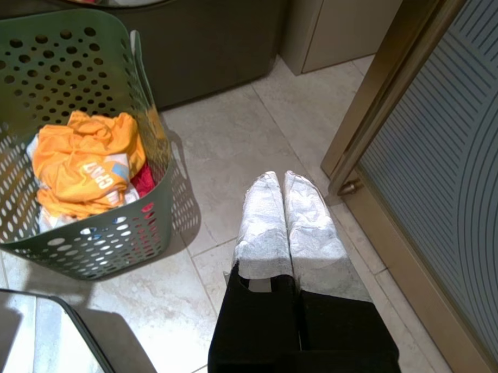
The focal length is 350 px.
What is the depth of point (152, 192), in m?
0.44
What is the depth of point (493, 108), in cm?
43.7
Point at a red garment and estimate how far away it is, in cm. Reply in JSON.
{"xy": [143, 182], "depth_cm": 73.0}
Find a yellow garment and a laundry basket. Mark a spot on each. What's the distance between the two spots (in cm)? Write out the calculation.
Yellow garment: at (90, 151), depth ~ 67.4 cm
Laundry basket: at (37, 67), depth ~ 62.1 cm
Gap in the image plane ~ 16.1 cm
Depth gap = 67.4 - 62.1 = 5.3 cm
Straight-line distance = sqrt(gap in the image plane**2 + depth gap**2) = sqrt(16.1**2 + 5.3**2) = 16.9 cm
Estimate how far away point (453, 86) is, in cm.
47.3
